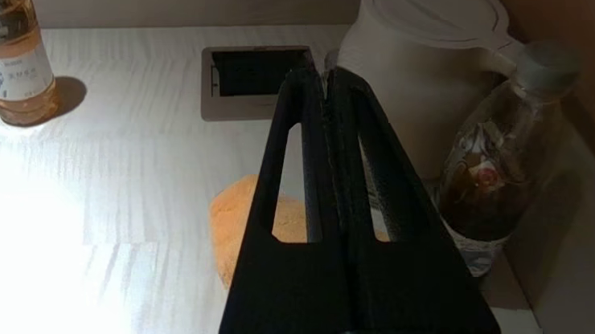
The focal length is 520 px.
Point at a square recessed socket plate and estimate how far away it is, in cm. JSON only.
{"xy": [244, 70], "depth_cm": 60.7}
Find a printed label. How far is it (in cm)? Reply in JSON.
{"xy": [18, 76], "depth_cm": 50.3}
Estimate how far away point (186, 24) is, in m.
0.693
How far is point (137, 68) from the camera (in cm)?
62.8
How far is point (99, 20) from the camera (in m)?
0.674
